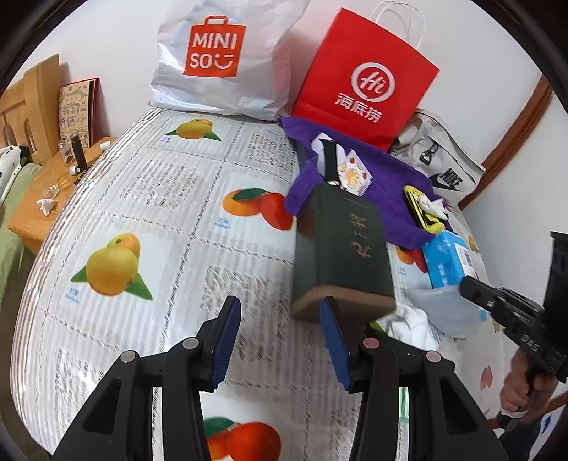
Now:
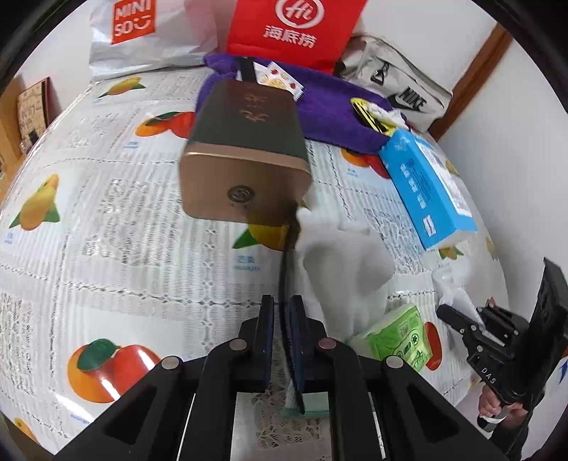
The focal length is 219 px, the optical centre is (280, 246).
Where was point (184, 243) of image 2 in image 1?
[290, 343]
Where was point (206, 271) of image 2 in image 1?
[307, 365]
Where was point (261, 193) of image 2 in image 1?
[358, 315]
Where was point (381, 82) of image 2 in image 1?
[428, 162]
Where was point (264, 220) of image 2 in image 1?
hidden
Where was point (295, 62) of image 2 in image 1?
[358, 135]
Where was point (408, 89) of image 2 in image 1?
[450, 170]
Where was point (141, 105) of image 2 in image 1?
[221, 167]
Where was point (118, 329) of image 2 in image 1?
[235, 410]
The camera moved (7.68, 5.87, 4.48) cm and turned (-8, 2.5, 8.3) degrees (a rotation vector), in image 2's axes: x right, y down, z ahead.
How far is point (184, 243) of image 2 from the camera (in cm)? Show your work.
Match in image 1: (290, 343)
Lens distortion: too large to triangulate
Depth ≈ 14.0 cm
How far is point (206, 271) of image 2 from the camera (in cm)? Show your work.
Match in image 1: (307, 365)
Lens distortion: too large to triangulate
Depth ≈ 13.7 cm
